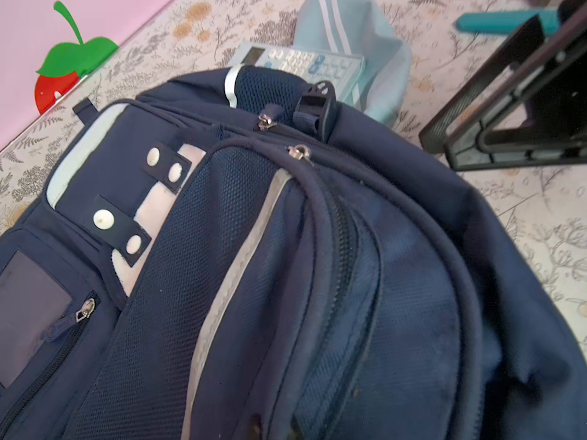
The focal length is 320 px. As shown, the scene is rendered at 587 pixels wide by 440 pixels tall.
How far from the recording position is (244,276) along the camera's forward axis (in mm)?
139

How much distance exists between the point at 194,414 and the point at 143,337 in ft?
0.255

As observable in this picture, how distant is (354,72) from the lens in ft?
1.108

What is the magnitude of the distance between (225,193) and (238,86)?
0.141 metres

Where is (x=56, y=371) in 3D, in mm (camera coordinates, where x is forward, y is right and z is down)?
(218, -179, 107)

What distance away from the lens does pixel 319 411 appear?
3.84 inches

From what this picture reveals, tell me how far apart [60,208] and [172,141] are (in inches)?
4.54

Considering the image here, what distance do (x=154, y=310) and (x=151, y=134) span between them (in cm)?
16.6

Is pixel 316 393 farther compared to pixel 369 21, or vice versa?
pixel 369 21

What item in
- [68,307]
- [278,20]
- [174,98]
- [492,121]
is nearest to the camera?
[492,121]

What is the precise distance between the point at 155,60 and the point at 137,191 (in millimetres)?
263

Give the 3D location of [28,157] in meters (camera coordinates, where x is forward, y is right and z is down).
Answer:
(0.395, -0.343, -0.075)

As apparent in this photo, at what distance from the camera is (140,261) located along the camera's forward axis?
0.813 feet

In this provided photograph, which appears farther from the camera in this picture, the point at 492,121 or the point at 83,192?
the point at 83,192

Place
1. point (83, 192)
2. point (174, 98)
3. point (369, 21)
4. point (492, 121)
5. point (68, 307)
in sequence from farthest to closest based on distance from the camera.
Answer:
point (369, 21) > point (174, 98) > point (83, 192) > point (68, 307) > point (492, 121)

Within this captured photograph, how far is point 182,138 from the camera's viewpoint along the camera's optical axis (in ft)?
0.902

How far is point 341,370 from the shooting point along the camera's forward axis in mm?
105

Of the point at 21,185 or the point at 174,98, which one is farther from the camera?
the point at 21,185

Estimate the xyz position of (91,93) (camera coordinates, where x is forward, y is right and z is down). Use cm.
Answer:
(43.6, -28.2, -16.2)

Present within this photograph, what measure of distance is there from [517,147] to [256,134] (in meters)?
0.151

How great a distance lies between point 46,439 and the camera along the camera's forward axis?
0.640 ft

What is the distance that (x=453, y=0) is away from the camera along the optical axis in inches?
16.87

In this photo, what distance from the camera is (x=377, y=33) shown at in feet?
1.078
